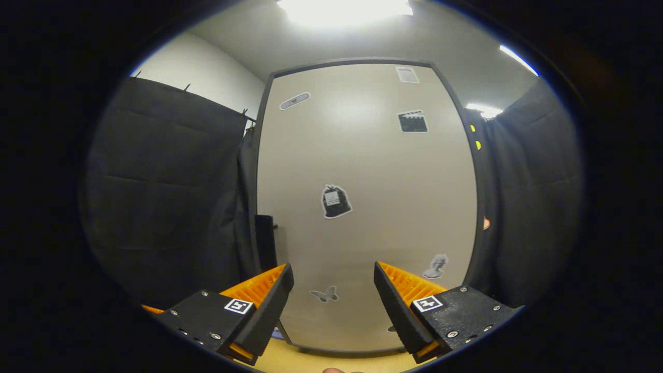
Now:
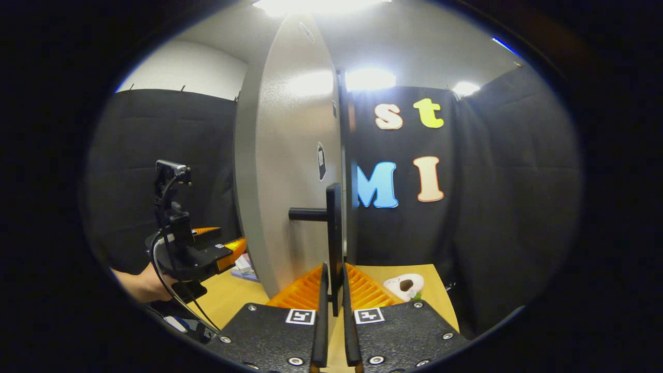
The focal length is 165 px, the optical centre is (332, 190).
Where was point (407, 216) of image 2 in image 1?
hidden
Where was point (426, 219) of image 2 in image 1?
hidden
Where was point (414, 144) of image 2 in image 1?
hidden
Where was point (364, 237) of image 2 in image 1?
hidden
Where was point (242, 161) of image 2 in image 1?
moved
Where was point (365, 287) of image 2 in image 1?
on the gripper
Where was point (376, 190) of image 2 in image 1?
hidden
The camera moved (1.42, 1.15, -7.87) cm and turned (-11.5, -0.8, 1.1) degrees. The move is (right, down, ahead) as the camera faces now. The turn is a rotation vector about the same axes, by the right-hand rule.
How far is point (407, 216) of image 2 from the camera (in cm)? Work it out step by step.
In image 1: hidden, so can't triangulate
Estimated depth ≈ 85.0 cm
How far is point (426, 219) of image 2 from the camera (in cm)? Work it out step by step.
In image 1: hidden, so can't triangulate
Estimated depth ≈ 81.5 cm
